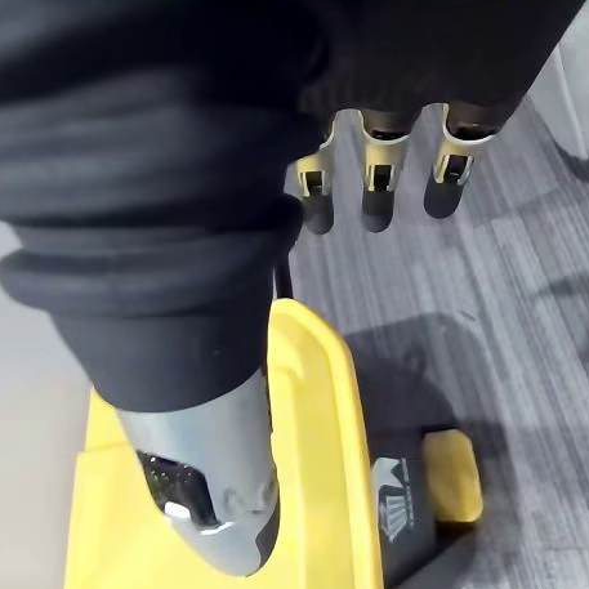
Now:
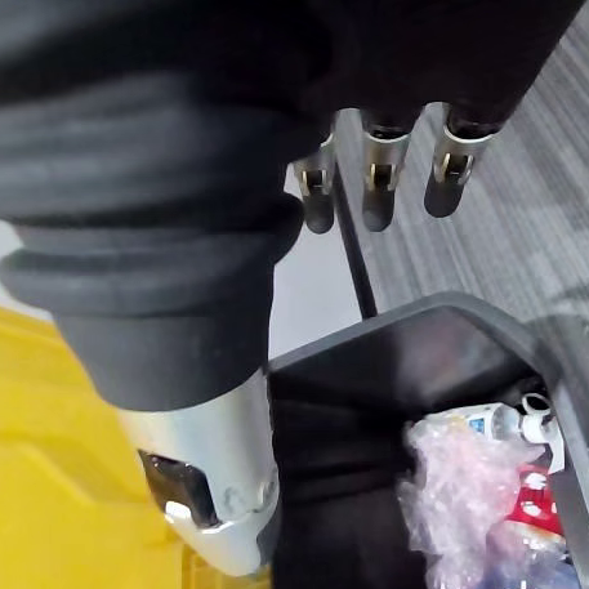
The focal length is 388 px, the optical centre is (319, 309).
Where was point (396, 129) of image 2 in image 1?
on the gripper
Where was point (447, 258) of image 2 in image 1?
[353, 259]
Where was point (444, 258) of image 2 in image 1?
[350, 258]
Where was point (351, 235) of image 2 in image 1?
hidden
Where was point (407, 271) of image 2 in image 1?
[321, 266]
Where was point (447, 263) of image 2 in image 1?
[352, 263]
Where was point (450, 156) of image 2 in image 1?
on the gripper
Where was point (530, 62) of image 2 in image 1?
on the gripper
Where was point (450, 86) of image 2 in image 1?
on the gripper
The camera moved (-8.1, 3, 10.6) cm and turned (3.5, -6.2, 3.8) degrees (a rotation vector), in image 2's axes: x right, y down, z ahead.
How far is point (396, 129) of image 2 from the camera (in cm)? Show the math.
Match in image 1: it moves with the camera, so can't triangulate
Depth: about 12.0 cm
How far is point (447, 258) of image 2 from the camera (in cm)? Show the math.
Match in image 1: (353, 259)
Lens distortion: small
Without the rotation = (353, 259) rotated by (-3.5, 6.2, -3.8) degrees = (393, 279)
Shift in x = 393 - 447 = -54 px
Pixels from centre = 393 - 319 = 74 px
Depth = (focal length * move right - pixels from centre * move ahead) / shift = (388 * (-8.1) - 74 * 10.6) / (-54) = (-3142.8 - 784.4) / (-54) = -3927.2 / (-54) = 72.7 cm
